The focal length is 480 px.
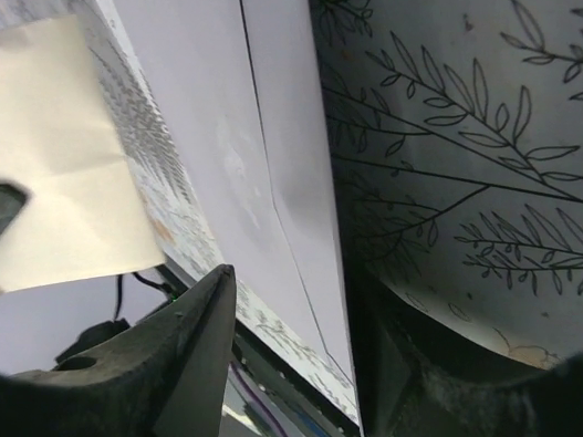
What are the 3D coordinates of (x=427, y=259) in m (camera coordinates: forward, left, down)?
(0.114, -0.033, 0.010)

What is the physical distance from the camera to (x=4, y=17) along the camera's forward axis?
43.3 centimetres

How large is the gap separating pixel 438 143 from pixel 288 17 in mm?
41

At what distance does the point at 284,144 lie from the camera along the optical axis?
13.3 cm

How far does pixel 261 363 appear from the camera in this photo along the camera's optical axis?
0.431 metres

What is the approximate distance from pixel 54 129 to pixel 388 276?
16.0 centimetres

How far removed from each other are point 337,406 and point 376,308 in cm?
20.8

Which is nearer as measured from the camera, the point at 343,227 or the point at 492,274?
the point at 492,274

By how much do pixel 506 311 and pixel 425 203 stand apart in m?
0.029

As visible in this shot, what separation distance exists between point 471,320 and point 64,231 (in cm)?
19.6

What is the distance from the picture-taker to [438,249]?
108 mm

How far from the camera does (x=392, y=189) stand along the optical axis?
109mm

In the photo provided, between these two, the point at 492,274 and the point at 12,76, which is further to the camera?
the point at 12,76

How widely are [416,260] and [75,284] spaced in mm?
782

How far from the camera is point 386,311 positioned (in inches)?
4.00

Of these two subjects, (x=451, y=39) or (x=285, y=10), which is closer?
(x=451, y=39)

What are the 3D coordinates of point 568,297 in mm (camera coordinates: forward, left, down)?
(85, -49, 14)

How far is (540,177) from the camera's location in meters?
0.074

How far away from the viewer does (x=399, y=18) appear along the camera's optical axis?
77 mm

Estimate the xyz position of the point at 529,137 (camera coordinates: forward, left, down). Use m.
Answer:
(0.072, -0.036, -0.012)

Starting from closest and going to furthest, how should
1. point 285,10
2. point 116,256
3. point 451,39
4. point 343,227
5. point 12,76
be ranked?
point 451,39 → point 285,10 → point 343,227 → point 12,76 → point 116,256

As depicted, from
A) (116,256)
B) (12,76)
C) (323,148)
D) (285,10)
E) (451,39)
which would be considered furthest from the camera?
(116,256)

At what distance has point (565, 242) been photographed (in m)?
0.078
